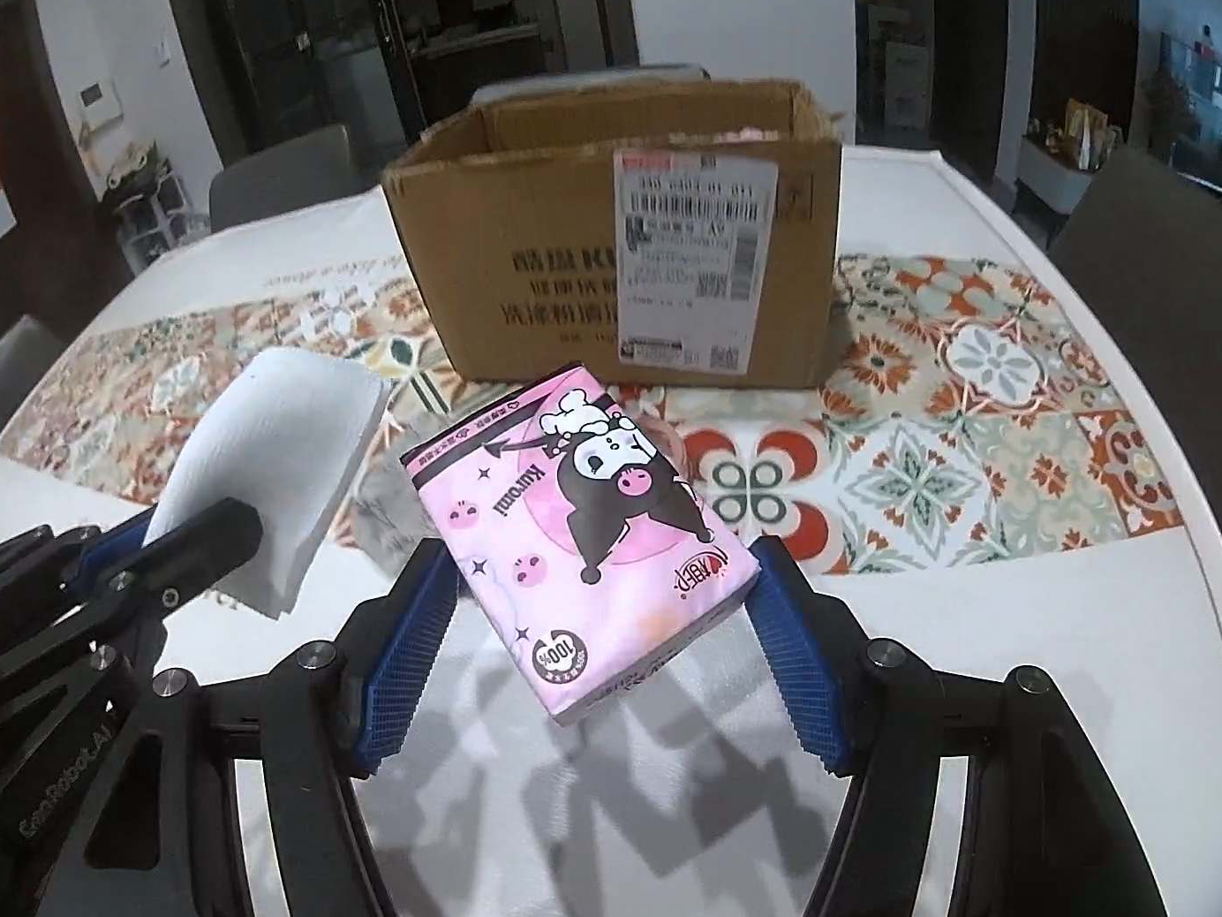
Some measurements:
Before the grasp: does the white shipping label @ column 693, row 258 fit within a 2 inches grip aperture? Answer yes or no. no
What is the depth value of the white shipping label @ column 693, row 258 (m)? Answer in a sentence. From where the picture was taken, the white shipping label @ column 693, row 258 is about 0.255 meters away.
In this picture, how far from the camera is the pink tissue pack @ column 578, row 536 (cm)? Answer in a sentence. The range from the camera to the pink tissue pack @ column 578, row 536 is 10.4 centimeters.
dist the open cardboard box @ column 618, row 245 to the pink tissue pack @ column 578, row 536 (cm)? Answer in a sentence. The distance separating the open cardboard box @ column 618, row 245 and the pink tissue pack @ column 578, row 536 is roughly 18.6 centimeters.
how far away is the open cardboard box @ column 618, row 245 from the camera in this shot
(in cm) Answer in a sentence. The distance between the lens and the open cardboard box @ column 618, row 245 is 25.8 centimeters.
